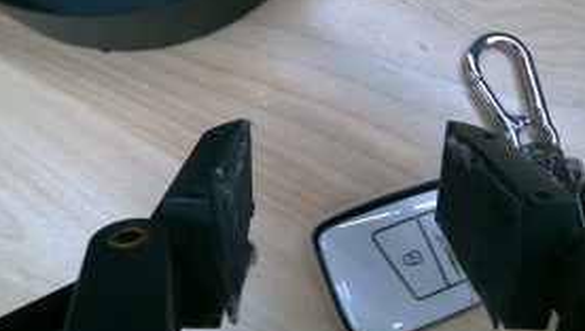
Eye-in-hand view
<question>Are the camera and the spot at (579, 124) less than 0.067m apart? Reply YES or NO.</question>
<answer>NO</answer>
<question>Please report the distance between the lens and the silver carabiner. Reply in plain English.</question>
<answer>The depth at the silver carabiner is 0.151m.</answer>
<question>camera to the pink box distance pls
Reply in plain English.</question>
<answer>This image doesn't seem to have a pink box in it.</answer>
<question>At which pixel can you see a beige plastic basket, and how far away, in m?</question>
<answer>I can't find the beige plastic basket in this picture.</answer>
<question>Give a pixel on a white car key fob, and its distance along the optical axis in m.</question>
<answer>(384, 274), 0.136m</answer>
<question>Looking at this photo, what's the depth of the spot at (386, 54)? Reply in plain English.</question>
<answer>In camera coordinates, the spot at (386, 54) has a depth of 0.155m.</answer>
